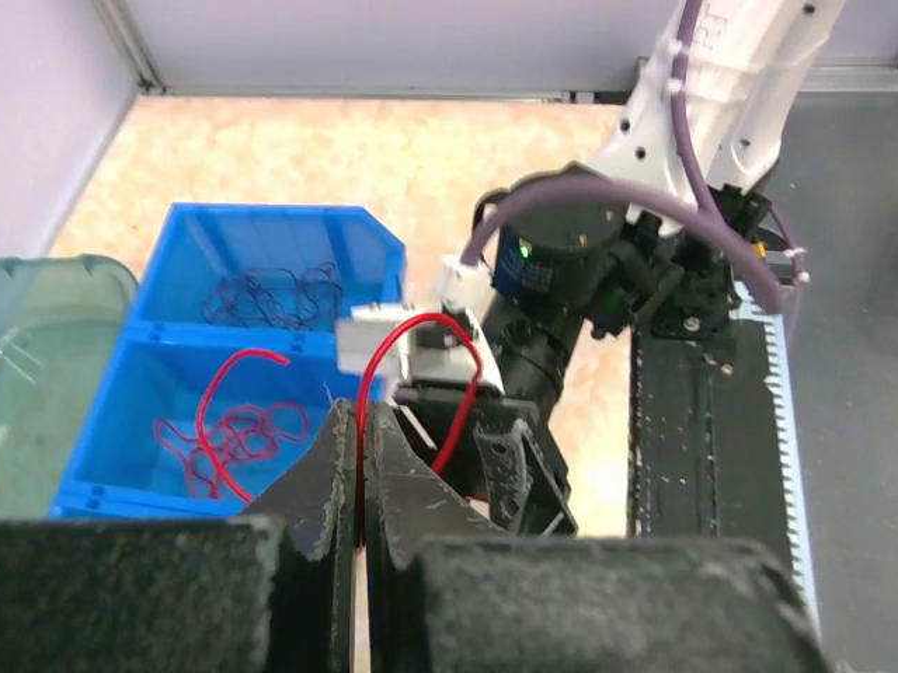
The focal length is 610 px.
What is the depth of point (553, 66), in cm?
80.4
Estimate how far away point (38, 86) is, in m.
0.772
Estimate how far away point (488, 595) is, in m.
0.031
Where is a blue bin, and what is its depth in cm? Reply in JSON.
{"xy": [275, 241], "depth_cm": 63.6}
